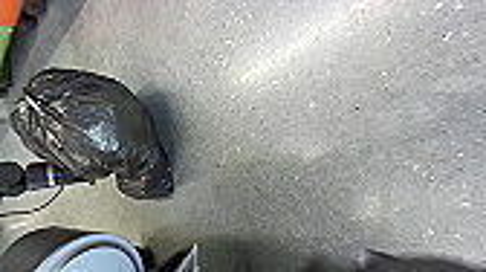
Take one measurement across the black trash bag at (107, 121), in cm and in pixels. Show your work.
Physical span ≈ 17.7 cm
Edge pixels: (81, 174), (124, 88)
Span in the image = √((124 − 81)² + (174 − 88)²) = 96 px
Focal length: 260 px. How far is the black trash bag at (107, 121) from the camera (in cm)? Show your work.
Distance = focal length × physical span ÷ span in the image = 260 × 17.7 ÷ 96 = 47.9 cm
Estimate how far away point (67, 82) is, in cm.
45.4
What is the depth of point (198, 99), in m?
0.537
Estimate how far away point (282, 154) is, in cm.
43.5
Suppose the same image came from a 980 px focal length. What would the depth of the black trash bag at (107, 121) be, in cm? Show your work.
Distance = focal length × physical span ÷ span in the image = 980 × 17.7 ÷ 96 = 180.7 cm
